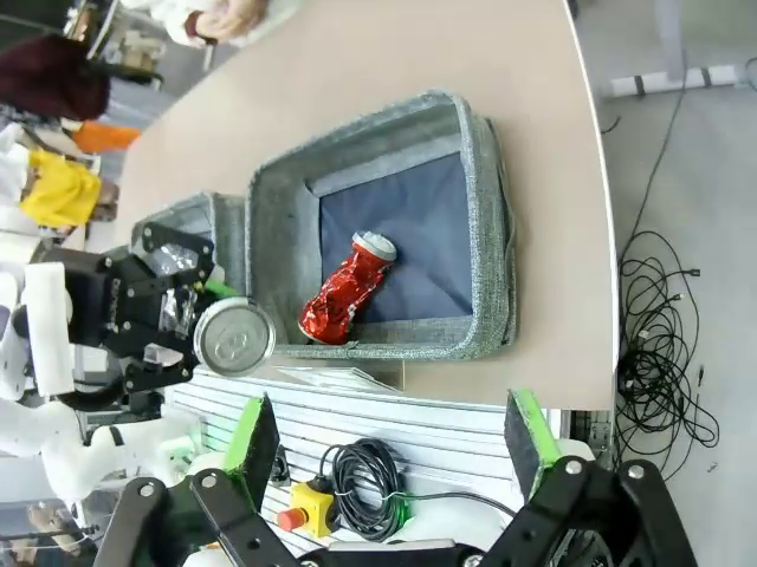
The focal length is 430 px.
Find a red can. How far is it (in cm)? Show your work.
Pixel: (327, 315)
Edge pixels: (316, 339), (378, 235)
Span in the image = sqrt((378 - 316)^2 + (339 - 235)^2) = 121 px
True span: about 12.6 cm
Depth = focal length * true span / span in the image = 430 * 12.6 / 121 = 44.8 cm
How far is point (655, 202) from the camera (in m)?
0.935
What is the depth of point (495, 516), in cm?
47.8
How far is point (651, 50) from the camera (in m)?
0.926
